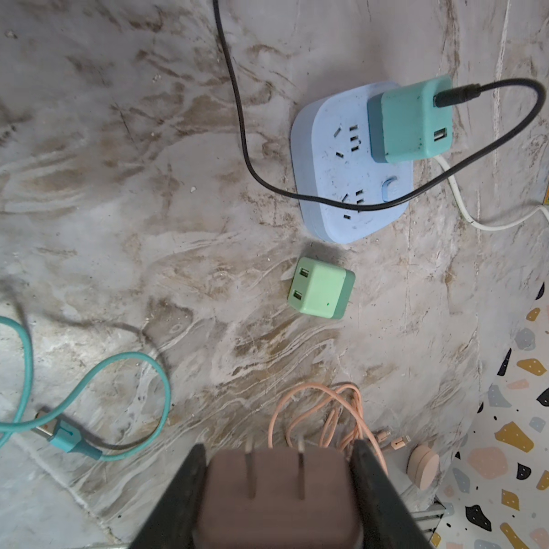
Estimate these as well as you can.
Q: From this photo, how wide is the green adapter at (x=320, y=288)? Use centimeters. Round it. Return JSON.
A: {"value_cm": 5}
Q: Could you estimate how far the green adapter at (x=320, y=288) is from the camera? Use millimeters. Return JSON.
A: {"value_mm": 243}
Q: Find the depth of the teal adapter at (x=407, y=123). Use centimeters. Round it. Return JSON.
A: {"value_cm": 19}
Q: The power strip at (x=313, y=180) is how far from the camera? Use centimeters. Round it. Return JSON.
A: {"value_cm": 21}
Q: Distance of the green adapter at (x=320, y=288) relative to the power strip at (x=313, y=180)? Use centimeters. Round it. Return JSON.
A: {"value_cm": 8}
